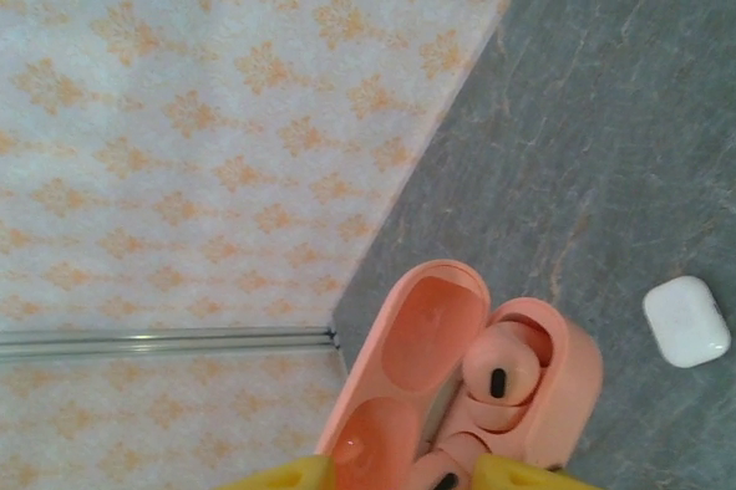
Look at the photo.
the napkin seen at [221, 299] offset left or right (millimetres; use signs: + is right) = Not found.
